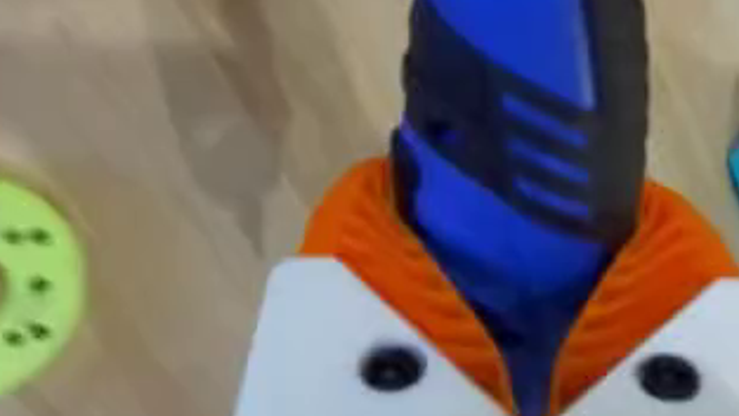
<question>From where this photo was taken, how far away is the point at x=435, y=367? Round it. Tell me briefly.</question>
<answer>The range from the camera to the point at x=435, y=367 is 13 centimeters.</answer>
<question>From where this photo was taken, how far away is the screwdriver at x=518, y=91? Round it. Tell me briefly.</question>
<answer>The range from the camera to the screwdriver at x=518, y=91 is 16 centimeters.</answer>
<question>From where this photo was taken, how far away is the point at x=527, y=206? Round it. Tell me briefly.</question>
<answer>The range from the camera to the point at x=527, y=206 is 17 centimeters.</answer>
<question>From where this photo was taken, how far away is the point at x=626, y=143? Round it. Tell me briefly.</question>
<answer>The range from the camera to the point at x=626, y=143 is 16 centimeters.</answer>
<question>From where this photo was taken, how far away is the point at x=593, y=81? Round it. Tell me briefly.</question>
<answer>The range from the camera to the point at x=593, y=81 is 16 centimeters.</answer>
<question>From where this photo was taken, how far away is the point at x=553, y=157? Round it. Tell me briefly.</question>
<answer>The range from the camera to the point at x=553, y=157 is 16 centimeters.</answer>
